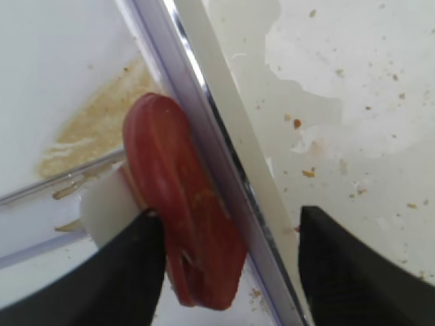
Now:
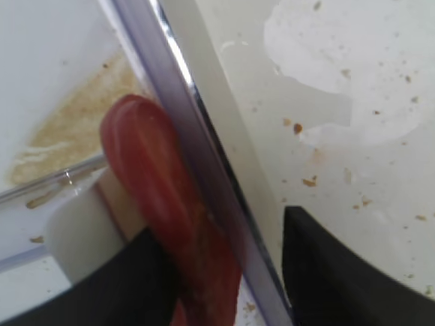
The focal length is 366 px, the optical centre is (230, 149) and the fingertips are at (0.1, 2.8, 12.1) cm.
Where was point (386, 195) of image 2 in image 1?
[379, 185]
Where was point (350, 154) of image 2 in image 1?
[345, 146]
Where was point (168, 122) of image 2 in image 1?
[183, 115]
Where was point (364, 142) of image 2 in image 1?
[357, 135]
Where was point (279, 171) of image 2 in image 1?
[281, 164]
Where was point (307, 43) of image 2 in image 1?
[304, 46]
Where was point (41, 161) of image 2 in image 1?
[67, 156]
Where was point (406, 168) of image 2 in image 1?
[396, 159]
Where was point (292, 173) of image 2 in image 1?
[292, 165]
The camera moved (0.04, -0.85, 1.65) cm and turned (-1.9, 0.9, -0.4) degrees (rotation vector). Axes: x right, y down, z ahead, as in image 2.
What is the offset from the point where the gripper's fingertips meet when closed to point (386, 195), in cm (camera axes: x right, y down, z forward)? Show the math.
Same point in image 1: (379, 185)
Lens distortion: small
Without the rotation = (379, 185) rotated by (1.9, -0.9, 0.4) degrees = (372, 174)
Parallax in y = 174 − 195 = -21 px
Pixels from centre = 174 − 149 = 25 px
Depth = (focal length × move down − pixels from centre × move ahead) / parallax = (366 × (-0.85) − 25 × 1.65) / (-21) = (-311.1 − 41.25) / (-21) = -352.35 / (-21) = 16.8 cm
Right of the camera = (x − centre x) × depth / focal length = (386 − 230) × 16.8 / 366 = 7.2 cm
Down from the camera = (y − centre y) × depth / focal length = (195 − 149) × 16.8 / 366 = 2.1 cm
Offset = (right, down, depth) − fingertips = (7.2, 2.1, 16.8) − (0.1, 2.8, 12.1) = (7.1, -0.7, 4.7) cm
Would closing now pinch that exact spot? no
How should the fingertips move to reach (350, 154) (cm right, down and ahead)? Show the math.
Same point in image 1: (345, 146)
Lens distortion: small
Without the rotation = (345, 146) rotated by (1.9, -0.9, 0.4) degrees = (339, 135)
Parallax in y = 135 − 154 = -19 px
Pixels from centre = 135 − 149 = -14 px
Depth = (focal length × move down − pixels from centre × move ahead) / parallax = (366 × (-0.85) − (-14) × 1.65) / (-19) = (-311.1 − (-23.1)) / (-19) = -288 / (-19) = 15.2 cm
Right of the camera = (x − centre x) × depth / focal length = (350 − 230) × 15.2 / 366 = 5.0 cm
Down from the camera = (y − centre y) × depth / focal length = (154 − 149) × 15.2 / 366 = 0.2 cm
Offset = (right, down, depth) − fingertips = (5.0, 0.2, 15.2) − (0.1, 2.8, 12.1) = (4.9, -2.6, 3.1) cm
Would closing now pinch that exact spot? no
